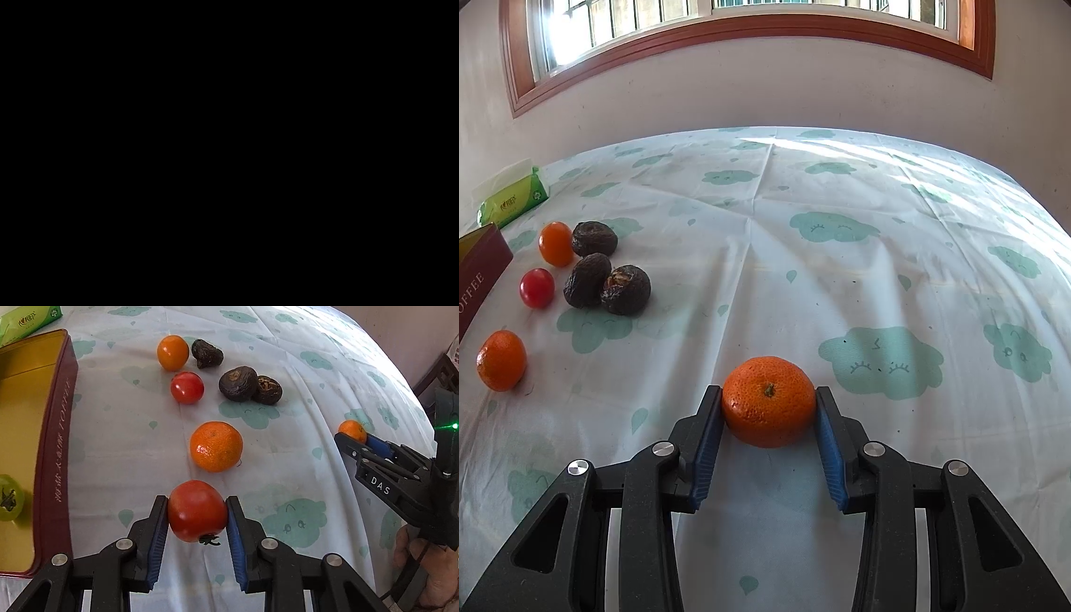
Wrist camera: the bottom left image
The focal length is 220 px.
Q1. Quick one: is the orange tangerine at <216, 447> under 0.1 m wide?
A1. yep

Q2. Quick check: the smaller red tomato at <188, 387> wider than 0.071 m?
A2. nope

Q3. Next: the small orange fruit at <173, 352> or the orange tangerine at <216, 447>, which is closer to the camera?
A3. the orange tangerine

